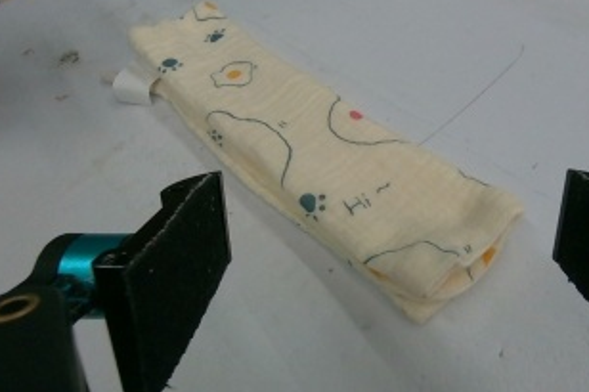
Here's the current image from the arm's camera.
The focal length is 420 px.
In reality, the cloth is 0.070 m wide.
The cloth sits 0.190 m from the camera.
